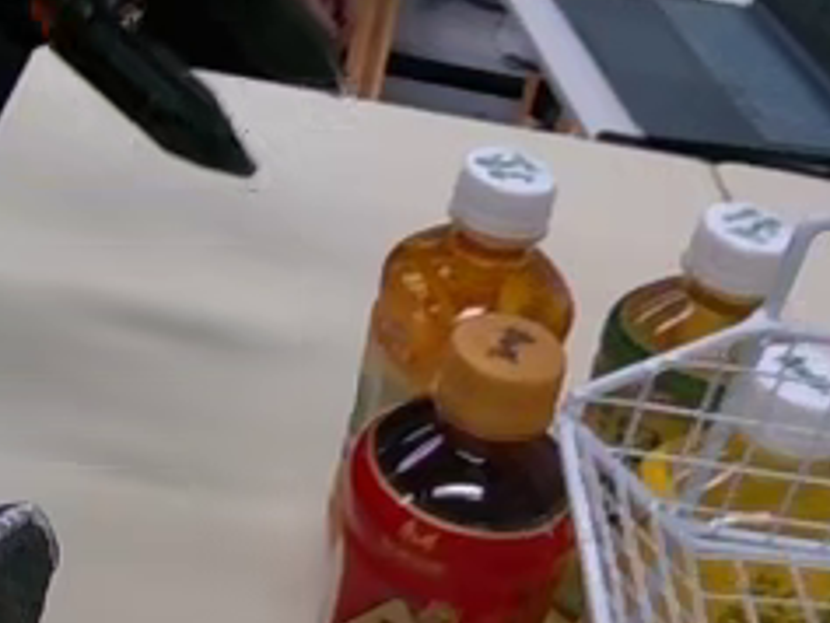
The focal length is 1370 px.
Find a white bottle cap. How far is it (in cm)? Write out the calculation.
Position in the image: (502, 194)
Edge pixels: (457, 179), (550, 210)
Span in pixels = √((550 - 457)² + (210 - 179)²) = 98 px
Physical span ≈ 2.9 cm
Depth = focal length × physical span / span in pixels = 1370 × 2.9 / 98 = 40.5 cm
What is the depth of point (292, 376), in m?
0.56
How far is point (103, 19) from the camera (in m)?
0.44
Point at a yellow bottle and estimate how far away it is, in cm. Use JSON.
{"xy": [758, 467], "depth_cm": 33.1}
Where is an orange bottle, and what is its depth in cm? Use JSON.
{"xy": [478, 264], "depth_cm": 41.1}
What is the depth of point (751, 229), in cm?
41.0
